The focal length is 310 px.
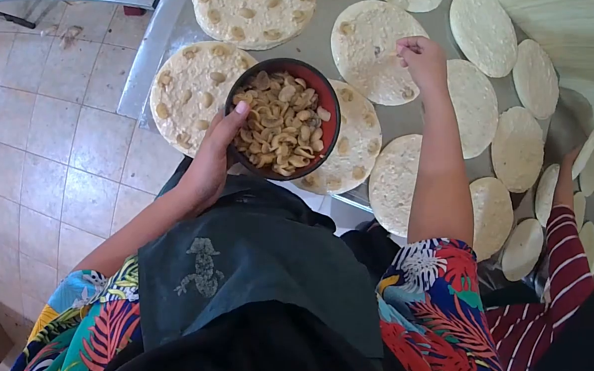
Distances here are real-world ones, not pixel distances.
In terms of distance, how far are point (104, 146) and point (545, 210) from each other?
1.690 meters

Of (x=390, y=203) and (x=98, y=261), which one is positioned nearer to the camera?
(x=98, y=261)

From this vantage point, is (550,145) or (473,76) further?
(550,145)

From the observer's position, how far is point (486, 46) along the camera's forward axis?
0.527 metres

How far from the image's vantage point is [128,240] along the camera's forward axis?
29.5cm

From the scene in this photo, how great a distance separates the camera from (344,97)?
1.671 ft

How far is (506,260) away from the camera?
2.409ft

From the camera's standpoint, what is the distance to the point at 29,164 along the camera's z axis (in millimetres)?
1078

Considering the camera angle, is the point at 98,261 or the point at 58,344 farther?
the point at 98,261

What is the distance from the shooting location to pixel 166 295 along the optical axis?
0.196 metres

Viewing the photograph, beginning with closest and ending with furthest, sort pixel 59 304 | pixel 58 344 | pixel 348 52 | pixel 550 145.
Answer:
1. pixel 58 344
2. pixel 59 304
3. pixel 348 52
4. pixel 550 145

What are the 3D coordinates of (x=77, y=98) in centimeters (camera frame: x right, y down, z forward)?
(-96.7, -43.8, 108.7)

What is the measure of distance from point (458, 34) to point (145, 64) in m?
0.613

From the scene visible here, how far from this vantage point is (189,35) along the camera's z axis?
45.7 cm

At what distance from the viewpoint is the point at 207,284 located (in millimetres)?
212

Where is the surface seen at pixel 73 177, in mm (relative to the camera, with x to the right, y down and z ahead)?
(-1024, -74, 1146)

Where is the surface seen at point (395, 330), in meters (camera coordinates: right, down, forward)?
(0.081, 0.111, 0.212)

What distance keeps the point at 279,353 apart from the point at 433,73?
412 mm

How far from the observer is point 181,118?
1.534 ft

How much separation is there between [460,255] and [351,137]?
0.286 m

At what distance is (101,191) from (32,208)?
1.399ft

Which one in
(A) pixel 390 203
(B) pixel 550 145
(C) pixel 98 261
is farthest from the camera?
(B) pixel 550 145

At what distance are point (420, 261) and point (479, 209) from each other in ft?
1.307
